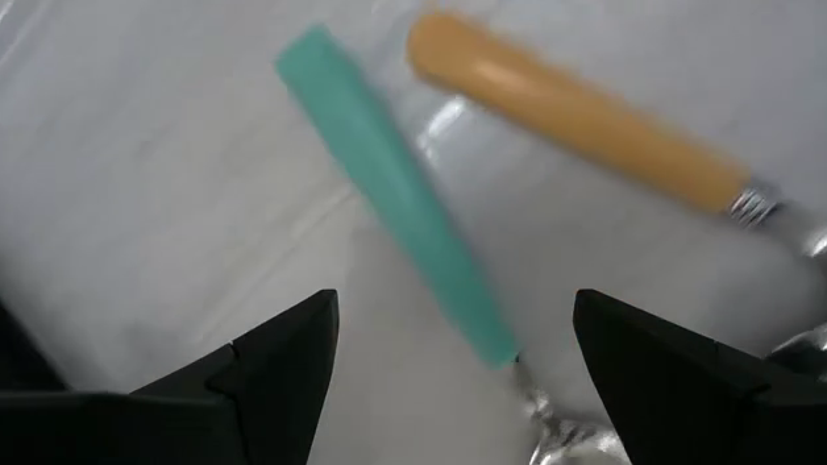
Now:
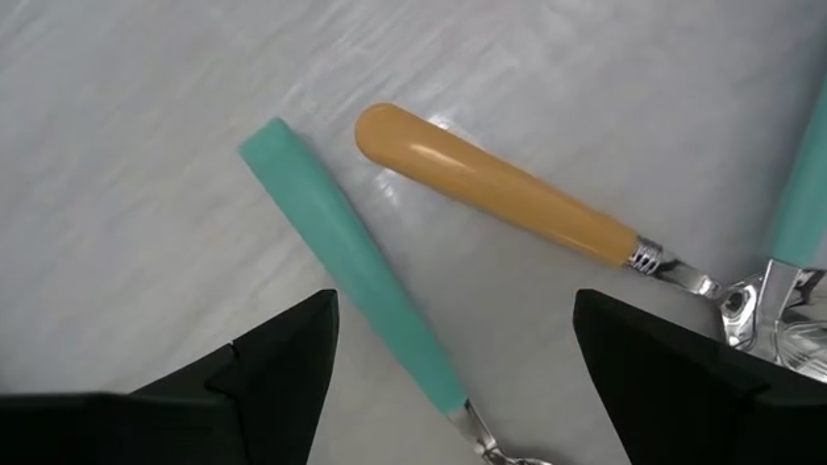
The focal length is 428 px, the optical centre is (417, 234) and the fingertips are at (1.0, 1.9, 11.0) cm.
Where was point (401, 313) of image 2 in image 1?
[451, 257]
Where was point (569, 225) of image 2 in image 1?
[660, 161]
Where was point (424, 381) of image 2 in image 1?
[473, 330]
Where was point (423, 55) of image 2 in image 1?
out of view
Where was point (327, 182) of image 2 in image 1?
[375, 106]
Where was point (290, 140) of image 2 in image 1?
[334, 52]
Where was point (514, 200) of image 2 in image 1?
[593, 130]
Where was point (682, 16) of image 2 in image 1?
out of view
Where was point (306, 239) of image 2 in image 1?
[352, 176]
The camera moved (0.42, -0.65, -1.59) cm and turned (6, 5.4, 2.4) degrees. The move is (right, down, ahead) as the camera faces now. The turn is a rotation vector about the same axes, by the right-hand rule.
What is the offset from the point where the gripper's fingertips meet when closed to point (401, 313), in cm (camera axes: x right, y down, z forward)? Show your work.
Match in image 1: (451, 257)
Lens distortion: small
Without the rotation = (451, 257) rotated by (-6, -5.4, -2.4) degrees = (413, 302)
Parallax in x = 413 − 401 = 12 px
Pixels from centre = 413 − 417 = -4 px
Depth = (focal length × move right − pixels from centre × move ahead) / parallax = (428 × 0.42 − (-4) × (-1.59)) / 12 = (179.76 − 6.36) / 12 = 173.4 / 12 = 14.5 cm
Right of the camera = (x − centre x) × depth / focal length = (401 − 417) × 14.5 / 428 = -0.5 cm
Down from the camera = (y − centre y) × depth / focal length = (313 − 234) × 14.5 / 428 = 2.7 cm
Offset = (right, down, depth) − fingertips = (-0.5, 2.7, 14.5) − (1.0, 1.9, 11.0) = (-1.5, 0.8, 3.5) cm
If I closed now, would that point be between the fingertips? no
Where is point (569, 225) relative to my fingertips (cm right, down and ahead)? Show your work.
Match in image 1: (660, 161)
Lens distortion: small
Without the rotation = (660, 161) rotated by (-6, -5.4, -2.4) degrees = (604, 200)
Parallax in x = 604 − 569 = 35 px
Pixels from centre = 604 − 417 = 187 px
Depth = (focal length × move right − pixels from centre × move ahead) / parallax = (428 × 0.42 − 187 × (-1.59)) / 35 = (179.76 − (-297.33)) / 35 = 477.09 / 35 = 13.6 cm
Right of the camera = (x − centre x) × depth / focal length = (569 − 417) × 13.6 / 428 = 4.8 cm
Down from the camera = (y − centre y) × depth / focal length = (225 − 234) × 13.6 / 428 = -0.3 cm
Offset = (right, down, depth) − fingertips = (4.8, -0.3, 13.6) − (1.0, 1.9, 11.0) = (3.8, -2.2, 2.6) cm
If I closed now, would that point be between the fingertips? no
